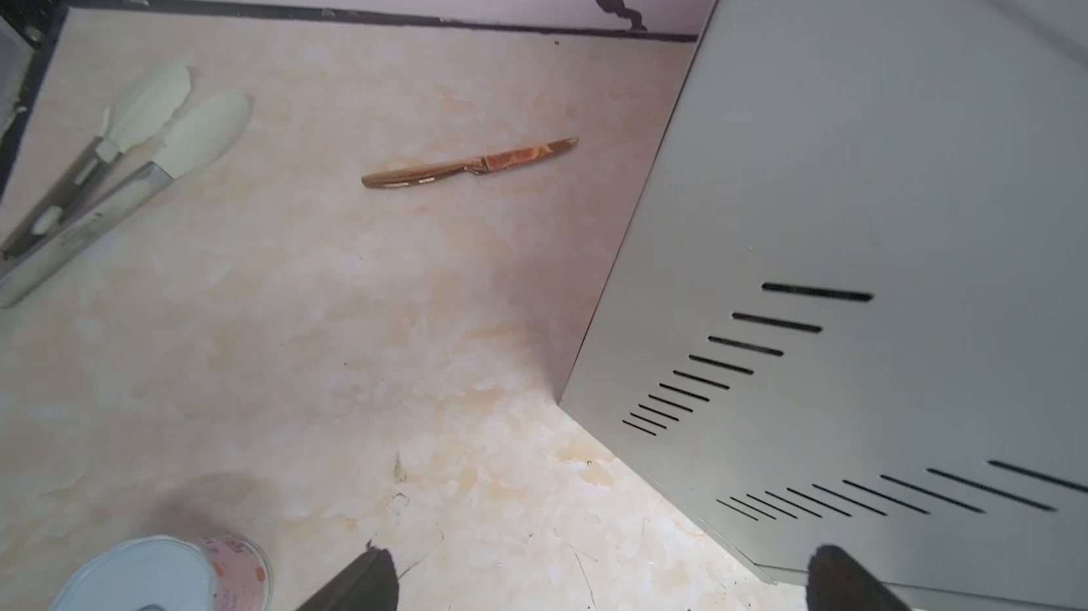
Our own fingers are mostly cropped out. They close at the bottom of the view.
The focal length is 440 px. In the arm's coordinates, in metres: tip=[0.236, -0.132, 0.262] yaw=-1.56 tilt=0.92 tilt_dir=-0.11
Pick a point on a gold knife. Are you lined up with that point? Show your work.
Gold knife: at (497, 162)
Spot straight below the gripper: (538, 558)
Offset right in the image ~ -0.057 m
Offset up in the image ~ 0.333 m
Image right, in the arm's axes = (cos(yaw), sin(yaw)) = (cos(-1.56), sin(-1.56)) = (0.011, -1.000)
Image up, in the arm's axes = (-sin(yaw), cos(yaw)) = (1.000, 0.011)
Move = offset right * image right + offset up * image up = -0.057 * (0.011, -1.000) + 0.333 * (1.000, 0.011) = (0.332, 0.061) m
Target = tip + move = (0.236, -0.132) + (0.332, 0.061) = (0.568, -0.071) m
Length of the move = sqrt(0.332**2 + 0.061**2) = 0.338 m
Lined up (within 0.02 m)? 0.338 >= 0.02, so no
